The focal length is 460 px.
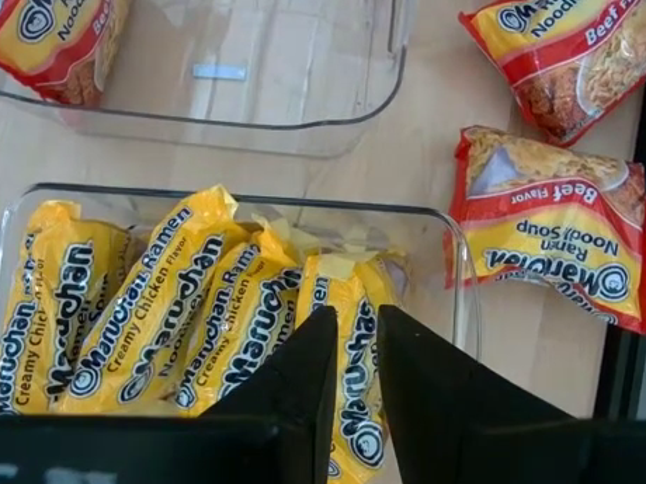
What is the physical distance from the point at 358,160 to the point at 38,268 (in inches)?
8.50

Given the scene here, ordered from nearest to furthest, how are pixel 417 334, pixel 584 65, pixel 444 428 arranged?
pixel 444 428 < pixel 417 334 < pixel 584 65

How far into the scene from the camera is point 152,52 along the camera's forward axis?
338mm

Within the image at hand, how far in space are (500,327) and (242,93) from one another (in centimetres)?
25.5

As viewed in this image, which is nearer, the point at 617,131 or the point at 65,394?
the point at 65,394

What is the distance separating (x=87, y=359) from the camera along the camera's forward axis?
0.215 m

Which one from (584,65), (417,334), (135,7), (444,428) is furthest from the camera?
(135,7)

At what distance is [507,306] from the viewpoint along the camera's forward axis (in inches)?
13.00

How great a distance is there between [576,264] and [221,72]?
277 millimetres

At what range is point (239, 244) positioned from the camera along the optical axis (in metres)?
0.253

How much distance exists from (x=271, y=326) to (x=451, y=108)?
21.7 centimetres

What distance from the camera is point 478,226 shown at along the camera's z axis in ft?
0.942

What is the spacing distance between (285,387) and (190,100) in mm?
313

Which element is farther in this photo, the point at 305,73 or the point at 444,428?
the point at 305,73

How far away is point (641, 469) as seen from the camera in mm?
36

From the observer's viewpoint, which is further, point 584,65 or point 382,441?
point 584,65

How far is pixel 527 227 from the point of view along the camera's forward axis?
0.280m

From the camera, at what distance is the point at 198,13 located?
34.2cm

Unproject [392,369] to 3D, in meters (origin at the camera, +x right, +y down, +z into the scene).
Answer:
(0.013, 0.025, 0.089)

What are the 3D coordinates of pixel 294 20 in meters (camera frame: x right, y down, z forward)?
(-0.022, -0.168, 0.343)

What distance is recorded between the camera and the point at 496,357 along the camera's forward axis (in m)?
0.327

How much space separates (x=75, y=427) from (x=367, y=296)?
0.198 meters

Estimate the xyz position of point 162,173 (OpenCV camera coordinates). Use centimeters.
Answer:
(-11.8, -5.1, 33.1)
